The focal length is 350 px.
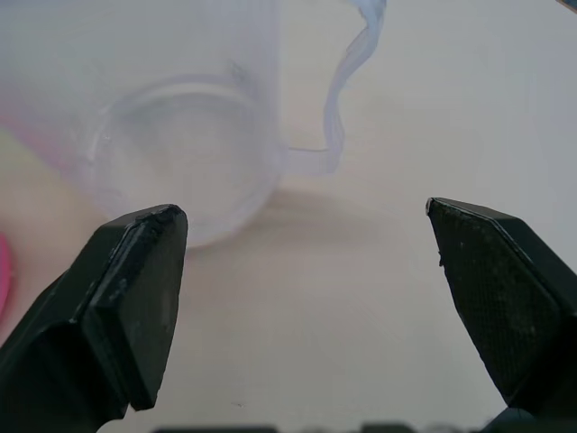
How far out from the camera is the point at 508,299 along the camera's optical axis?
0.215ft

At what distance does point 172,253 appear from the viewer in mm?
83

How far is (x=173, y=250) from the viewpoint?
8.3 cm

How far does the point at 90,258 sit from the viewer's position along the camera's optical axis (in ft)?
0.20

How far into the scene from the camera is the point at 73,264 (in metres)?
0.06

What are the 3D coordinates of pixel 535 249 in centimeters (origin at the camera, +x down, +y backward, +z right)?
(0.6, -6.4, 4.5)

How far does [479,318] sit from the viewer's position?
0.247 ft

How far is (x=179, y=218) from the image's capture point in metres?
0.09

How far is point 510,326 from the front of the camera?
6.5cm

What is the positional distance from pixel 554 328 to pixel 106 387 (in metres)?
0.07

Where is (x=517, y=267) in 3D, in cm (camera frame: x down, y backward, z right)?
(1.0, -6.3, 4.1)

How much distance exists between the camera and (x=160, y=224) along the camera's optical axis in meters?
0.08

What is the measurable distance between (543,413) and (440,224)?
4.5 cm

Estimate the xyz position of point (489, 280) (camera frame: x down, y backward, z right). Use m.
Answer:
(0.014, -0.071, 0.041)

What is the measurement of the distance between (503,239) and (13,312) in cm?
17.9

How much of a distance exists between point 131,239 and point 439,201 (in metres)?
0.07
